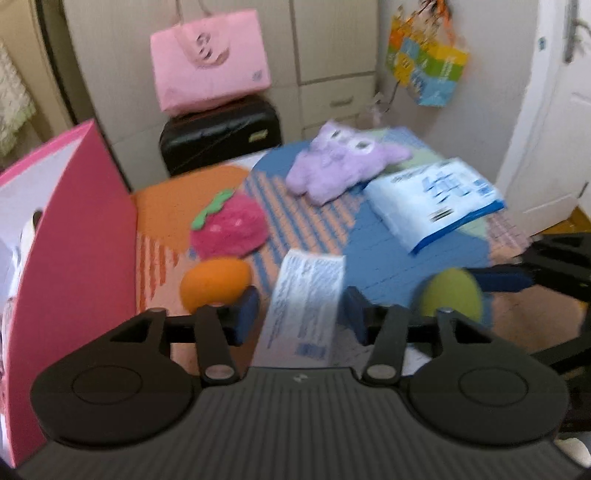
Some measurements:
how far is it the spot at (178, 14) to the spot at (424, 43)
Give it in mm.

My estimate is 691 millimeters.

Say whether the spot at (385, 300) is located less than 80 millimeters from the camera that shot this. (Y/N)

N

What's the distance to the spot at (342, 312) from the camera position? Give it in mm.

Its depth is about 166 millimeters.

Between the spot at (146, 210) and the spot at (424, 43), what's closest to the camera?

That would be the spot at (146, 210).

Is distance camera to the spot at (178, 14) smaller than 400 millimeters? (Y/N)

N

